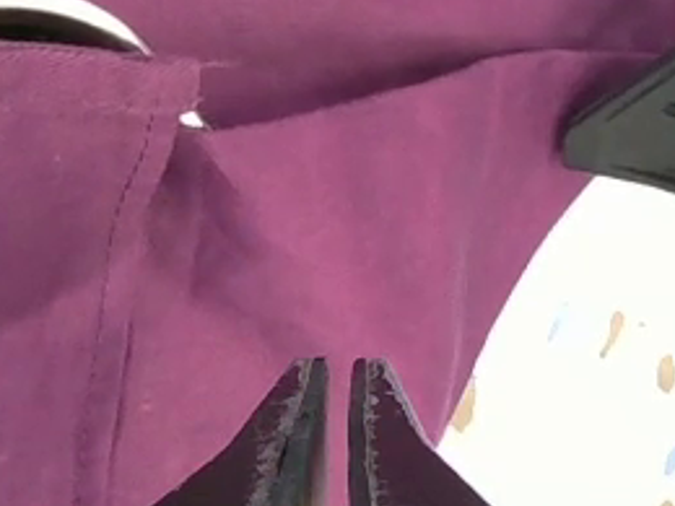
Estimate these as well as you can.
the depth at the spot at (89,24), in millimetres? Answer: 163 millimeters
Measure the spot at (89,24) to the spot at (346,419), straight line. (Unit: millimetres) Answer: 83 millimeters
Tell me how far into the scene the spot at (35,387) sits, measured from the camera. (Unit: millimetres) Answer: 176 millimeters
Please report the distance between the lens and the spot at (346,419). (Unit: millimetres) Answer: 116 millimeters
am i right that the spot at (663,406) is further from camera than the spot at (372,156)
Reply YES or NO. Answer: YES
Give an estimate of the distance between the spot at (35,387) and the spot at (663,406). (Unit: millimetres) Answer: 287 millimeters
Depth to the spot at (167,188), please. (Unit: millimetres) Answer: 186 millimeters
